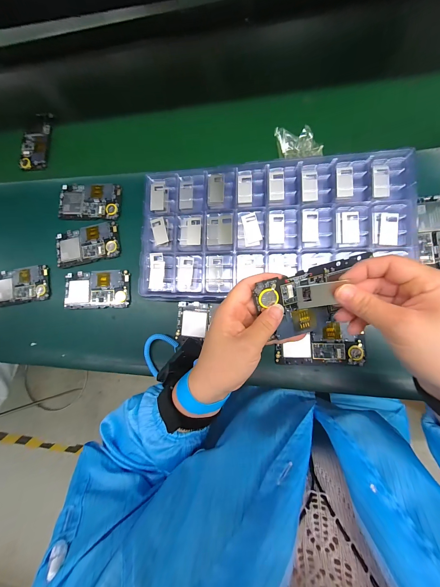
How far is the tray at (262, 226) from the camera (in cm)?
35.1
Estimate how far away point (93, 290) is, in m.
0.416
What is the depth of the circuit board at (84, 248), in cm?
43.2
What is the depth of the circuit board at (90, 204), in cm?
44.1
